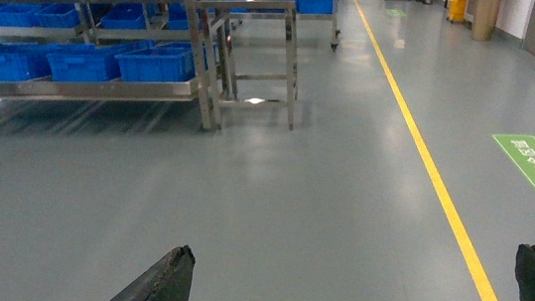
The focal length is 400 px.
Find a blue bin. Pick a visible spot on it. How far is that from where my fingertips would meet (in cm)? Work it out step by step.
Where the fingertips would meet: pixel (350, 263), depth ≈ 10.1 cm
Blue bin: pixel (157, 65), depth ≈ 221.9 cm
Forward = object depth - fingertip depth = 221.9 - 10.1 = 211.8 cm
Right of the fingertips ≈ -89.0 cm
Down from the fingertips ≈ -62.9 cm
Total distance = sqrt(forward^2 + right^2 + down^2) = sqrt(211.8^2 + (-89.0)^2 + (-62.9)^2) = 238.2 cm
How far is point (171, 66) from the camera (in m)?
2.224
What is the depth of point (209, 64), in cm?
236.8
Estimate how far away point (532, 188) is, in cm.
201.5
